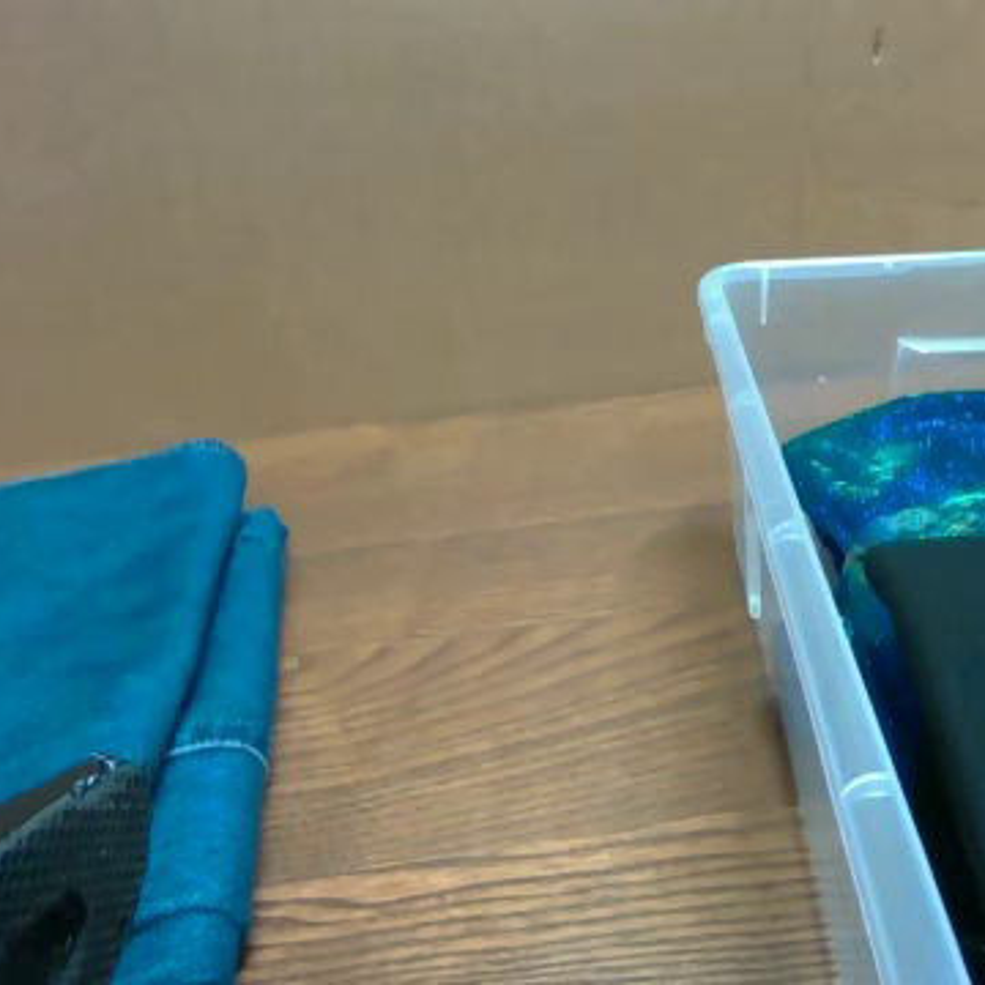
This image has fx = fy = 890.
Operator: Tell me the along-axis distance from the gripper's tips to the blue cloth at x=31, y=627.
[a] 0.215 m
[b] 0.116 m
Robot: [a] 0.215 m
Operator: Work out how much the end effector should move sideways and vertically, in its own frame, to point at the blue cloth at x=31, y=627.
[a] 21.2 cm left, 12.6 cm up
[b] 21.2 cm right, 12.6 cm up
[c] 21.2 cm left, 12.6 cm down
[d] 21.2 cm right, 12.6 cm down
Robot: [c] 21.2 cm left, 12.6 cm down
